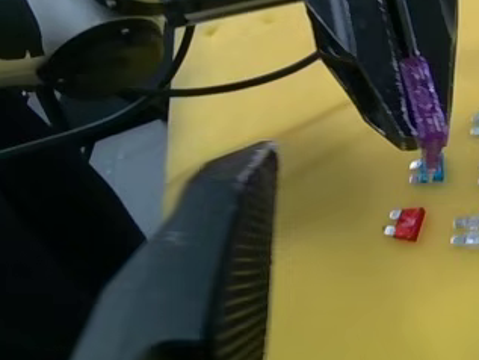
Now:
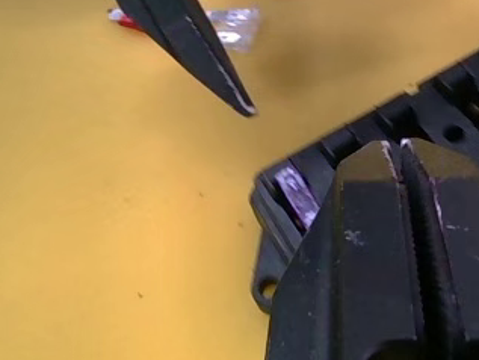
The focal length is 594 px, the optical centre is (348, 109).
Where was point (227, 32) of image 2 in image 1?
[472, 236]
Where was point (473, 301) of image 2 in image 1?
on the gripper
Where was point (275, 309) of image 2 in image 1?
on the gripper
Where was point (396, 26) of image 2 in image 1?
out of view
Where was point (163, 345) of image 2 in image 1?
out of view
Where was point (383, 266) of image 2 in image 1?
on the gripper
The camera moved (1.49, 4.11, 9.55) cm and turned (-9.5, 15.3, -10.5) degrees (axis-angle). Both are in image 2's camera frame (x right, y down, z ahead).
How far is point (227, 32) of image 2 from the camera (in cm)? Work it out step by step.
Same point in image 1: (472, 236)
Lens distortion: small
Corrected for the turn = (472, 236) rotated by (9.5, -15.3, 10.5) degrees = (296, 140)
Shift in y = 140 − 32 = 108 px
Pixels from centre = 140 − 109 = 31 px
Depth = (focal length × move down − pixels from centre × move ahead) / shift = (594 × 4.11 − 31 × 9.55) / 108 = (2441.34 − 296.05) / 108 = 2145.29 / 108 = 19.9 cm
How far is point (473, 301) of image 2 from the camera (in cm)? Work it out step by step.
Same point in image 1: it moves with the camera, so can't triangulate
Depth by eye ≈ 6.0 cm
